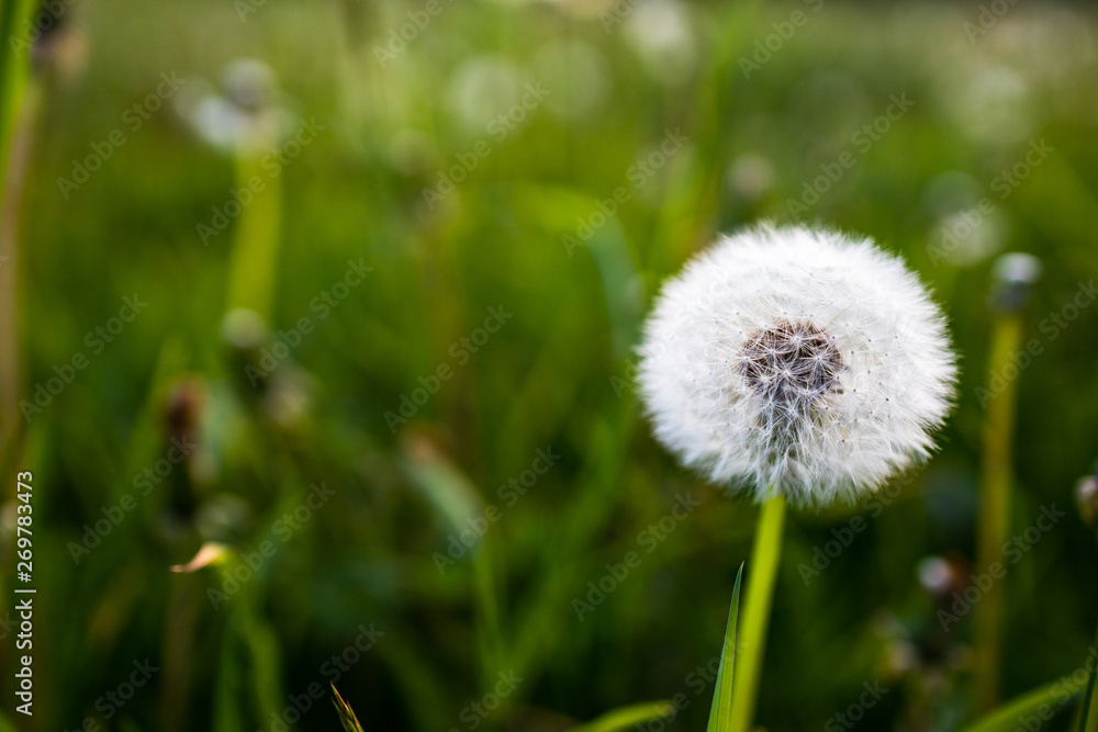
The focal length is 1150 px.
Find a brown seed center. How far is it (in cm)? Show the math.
Position in the image: (792, 364)
Edges: (740, 353), (838, 375)
Size in the image = sqrt((838 - 740)**2 + (375 - 353)**2) = 100 px
True size ~ 1.5 cm
Distance from the camera = focal length * true size / size in the image = 1150 * 1.5 / 100 = 17.2 cm
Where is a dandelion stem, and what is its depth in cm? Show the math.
Position in the image: (996, 506)
Edges: (983, 713), (1006, 315)
Size in the image = sqrt((1006 - 983)**2 + (713 - 315)**2) = 399 px
True size ~ 7.6 cm
Distance from the camera = focal length * true size / size in the image = 1150 * 7.6 / 399 = 21.9 cm
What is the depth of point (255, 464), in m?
0.30
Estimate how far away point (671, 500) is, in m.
0.27
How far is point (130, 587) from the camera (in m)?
0.24
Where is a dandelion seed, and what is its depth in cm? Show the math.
Position in the image: (797, 364)
Edges: (641, 349), (953, 380)
Size in the image = sqrt((953 - 641)**2 + (380 - 349)**2) = 314 px
True size ~ 4.7 cm
Distance from the camera = focal length * true size / size in the image = 1150 * 4.7 / 314 = 17.2 cm
